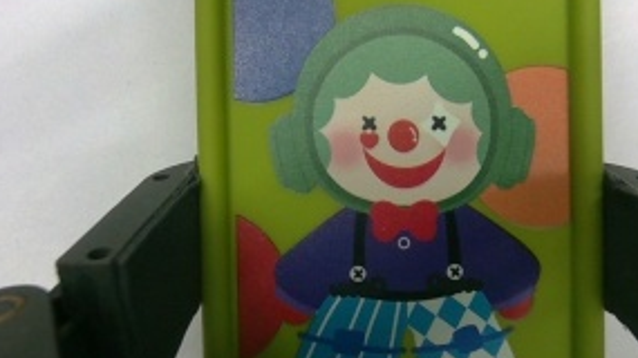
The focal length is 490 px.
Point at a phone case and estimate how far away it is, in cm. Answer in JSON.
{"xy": [399, 19], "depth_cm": 8.2}
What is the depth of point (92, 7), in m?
0.122
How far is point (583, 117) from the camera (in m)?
0.083
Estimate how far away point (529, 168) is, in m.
0.084
